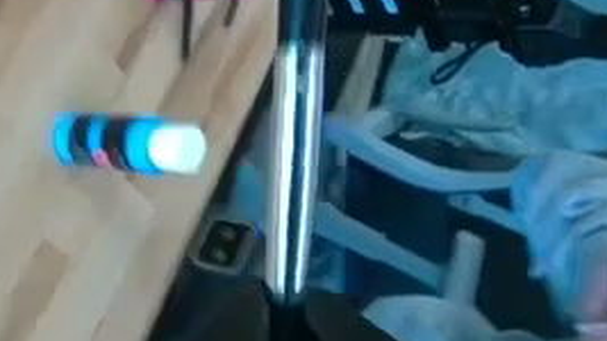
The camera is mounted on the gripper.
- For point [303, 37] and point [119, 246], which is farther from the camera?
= point [119, 246]
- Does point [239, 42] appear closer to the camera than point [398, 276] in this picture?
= Yes
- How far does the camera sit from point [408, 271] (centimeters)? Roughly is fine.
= 146
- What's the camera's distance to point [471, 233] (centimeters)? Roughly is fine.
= 148
